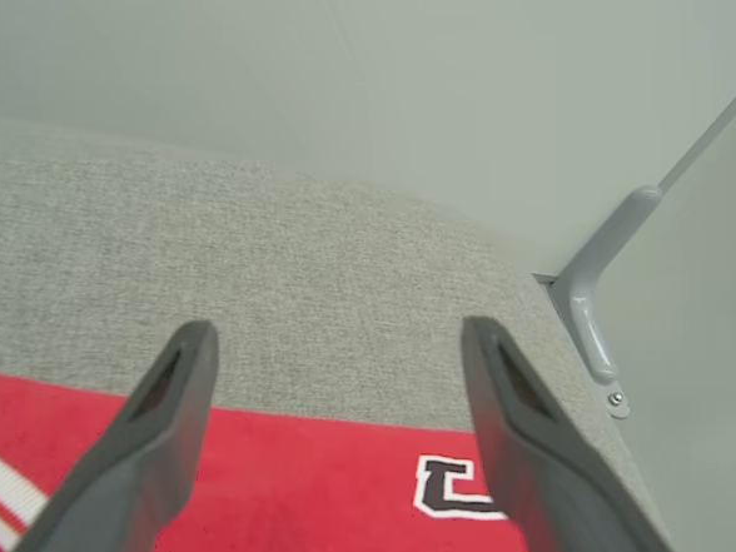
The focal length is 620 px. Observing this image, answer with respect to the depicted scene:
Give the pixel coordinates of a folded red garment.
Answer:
(289,541)

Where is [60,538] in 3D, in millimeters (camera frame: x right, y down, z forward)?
(-33, 28, 62)

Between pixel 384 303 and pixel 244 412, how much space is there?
0.331ft

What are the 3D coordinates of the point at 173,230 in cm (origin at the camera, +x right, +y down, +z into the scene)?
(-8.2, -1.9, 25.4)

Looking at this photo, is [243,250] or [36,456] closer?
[36,456]

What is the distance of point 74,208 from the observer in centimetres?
24.1

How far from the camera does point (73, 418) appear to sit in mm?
158

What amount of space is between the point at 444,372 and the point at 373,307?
0.041 metres

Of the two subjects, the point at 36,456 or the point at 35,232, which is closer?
the point at 36,456

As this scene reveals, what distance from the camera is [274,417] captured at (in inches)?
7.61

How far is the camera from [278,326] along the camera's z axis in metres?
0.238

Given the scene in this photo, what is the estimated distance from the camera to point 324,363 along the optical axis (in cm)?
23.4

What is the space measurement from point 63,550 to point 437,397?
19.4 centimetres

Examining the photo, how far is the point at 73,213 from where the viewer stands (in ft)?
0.782

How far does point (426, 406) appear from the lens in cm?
23.9

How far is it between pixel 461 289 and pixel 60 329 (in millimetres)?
184

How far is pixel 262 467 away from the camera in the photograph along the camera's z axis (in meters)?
0.177

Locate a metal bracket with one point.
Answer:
(592,322)
